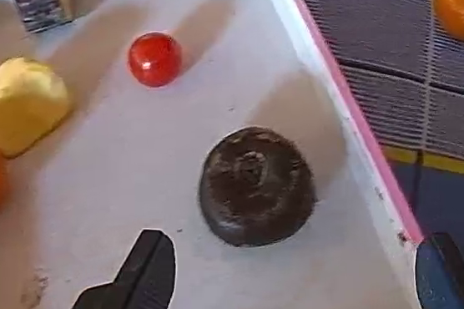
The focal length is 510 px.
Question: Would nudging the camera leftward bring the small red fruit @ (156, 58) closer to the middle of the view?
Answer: yes

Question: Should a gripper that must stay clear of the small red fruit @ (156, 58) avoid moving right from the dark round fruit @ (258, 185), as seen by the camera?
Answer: no

